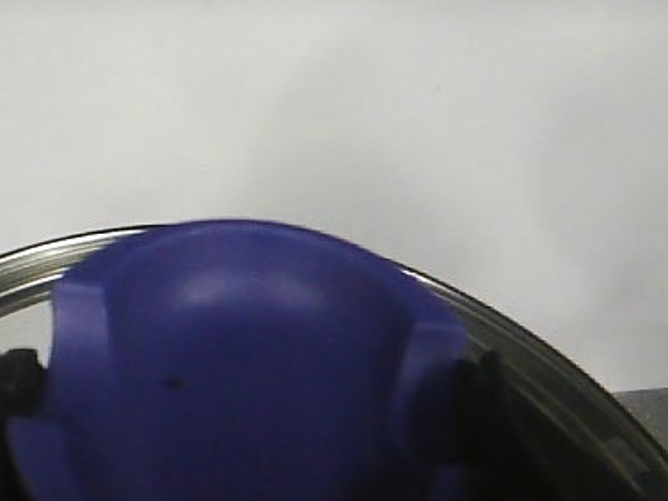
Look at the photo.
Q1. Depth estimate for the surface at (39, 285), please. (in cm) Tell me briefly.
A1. Roughly 17.6 cm from the viewpoint.

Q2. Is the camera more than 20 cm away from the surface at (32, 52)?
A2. yes

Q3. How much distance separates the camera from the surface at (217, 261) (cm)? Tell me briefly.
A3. Maybe 12.3 cm.

